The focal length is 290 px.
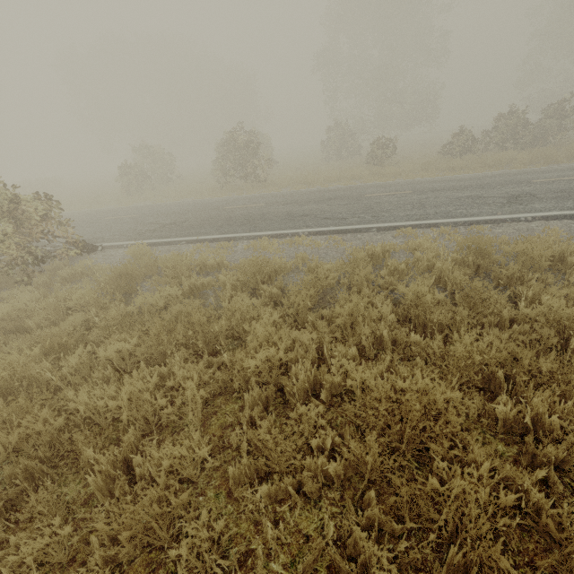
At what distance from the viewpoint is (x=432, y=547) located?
7.16 ft

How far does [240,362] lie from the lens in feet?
11.5

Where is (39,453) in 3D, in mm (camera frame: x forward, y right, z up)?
(2988, -2582, -1732)

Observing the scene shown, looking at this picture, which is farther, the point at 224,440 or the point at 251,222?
the point at 251,222

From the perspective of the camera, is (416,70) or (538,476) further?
(416,70)

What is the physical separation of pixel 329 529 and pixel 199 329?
2.98m

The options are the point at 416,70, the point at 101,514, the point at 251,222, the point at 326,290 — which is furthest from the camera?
the point at 416,70

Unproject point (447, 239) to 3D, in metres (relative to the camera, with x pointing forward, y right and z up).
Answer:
(7.03, 3.94, 1.15)

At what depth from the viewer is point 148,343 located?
434cm

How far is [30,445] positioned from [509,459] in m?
4.72

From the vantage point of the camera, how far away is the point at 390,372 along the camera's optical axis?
357 centimetres

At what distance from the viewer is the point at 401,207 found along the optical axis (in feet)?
30.6

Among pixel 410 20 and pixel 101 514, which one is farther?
pixel 410 20

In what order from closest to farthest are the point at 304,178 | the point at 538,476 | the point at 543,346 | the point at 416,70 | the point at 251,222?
1. the point at 538,476
2. the point at 543,346
3. the point at 251,222
4. the point at 304,178
5. the point at 416,70

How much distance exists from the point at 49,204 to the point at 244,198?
307 inches

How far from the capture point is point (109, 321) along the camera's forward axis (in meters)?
4.80

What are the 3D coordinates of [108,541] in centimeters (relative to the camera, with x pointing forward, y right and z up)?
(231, -143, -205)

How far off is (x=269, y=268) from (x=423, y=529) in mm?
4368

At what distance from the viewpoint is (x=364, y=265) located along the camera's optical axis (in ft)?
17.7

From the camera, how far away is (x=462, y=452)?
2.48 m

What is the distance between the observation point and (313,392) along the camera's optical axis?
362cm

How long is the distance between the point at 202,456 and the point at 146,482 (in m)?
0.68
